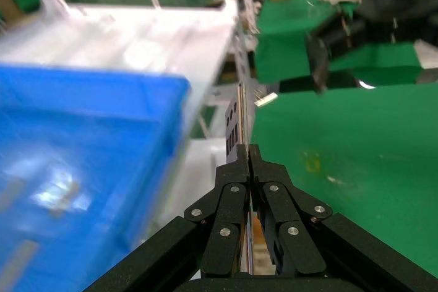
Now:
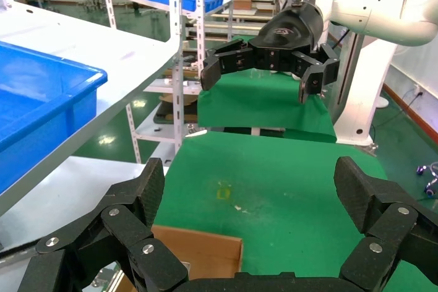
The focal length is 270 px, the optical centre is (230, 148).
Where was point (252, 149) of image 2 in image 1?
[331, 108]
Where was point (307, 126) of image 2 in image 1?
[383, 61]
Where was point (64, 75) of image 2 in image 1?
[148, 91]
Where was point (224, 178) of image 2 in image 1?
[309, 147]
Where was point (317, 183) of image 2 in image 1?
[418, 137]
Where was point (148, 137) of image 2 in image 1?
[208, 103]
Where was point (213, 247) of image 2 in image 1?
hidden
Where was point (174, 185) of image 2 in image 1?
hidden
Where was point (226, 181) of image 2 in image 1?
[312, 150]
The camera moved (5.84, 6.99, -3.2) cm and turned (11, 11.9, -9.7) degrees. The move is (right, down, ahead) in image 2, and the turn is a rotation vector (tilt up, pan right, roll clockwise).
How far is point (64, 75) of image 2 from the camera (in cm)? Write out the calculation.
Match in image 1: (148, 91)
Lens distortion: small
Corrected for the turn = (148, 91) rotated by (-11, -11.9, 9.7) degrees = (93, 122)
Shift in y = 122 - 75 = 47 px
Pixels from centre = 122 - 148 = -26 px
Depth = (focal length * move down - pixels from centre * move ahead) / shift = (270 * 6.99 - (-26) * (-3.2)) / 47 = (1887.3 - 83.2) / 47 = 1804.1 / 47 = 38.4 cm
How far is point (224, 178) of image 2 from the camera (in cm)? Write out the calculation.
Match in image 1: (309, 147)
Lens distortion: small
Corrected for the turn = (309, 147) rotated by (-11, -11.9, 9.7) degrees = (247, 207)
Shift in y = 207 - 178 = 29 px
Pixels from centre = 207 - 148 = 59 px
Depth = (focal length * move down - pixels from centre * move ahead) / shift = (270 * 6.99 - 59 * (-3.2)) / 29 = (1887.3 - (-188.8)) / 29 = 2076.1 / 29 = 71.6 cm
